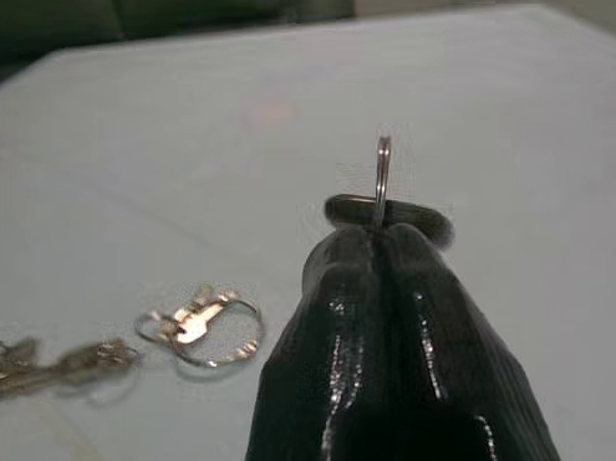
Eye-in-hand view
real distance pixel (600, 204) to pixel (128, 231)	10 in.
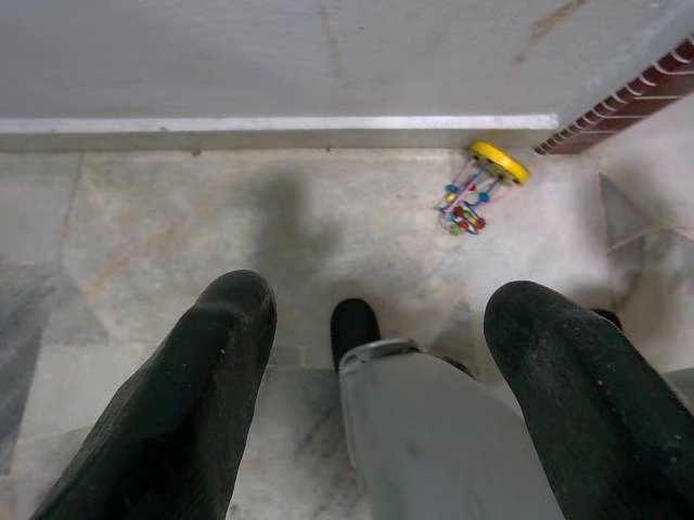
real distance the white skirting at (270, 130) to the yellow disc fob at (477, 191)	12 in.
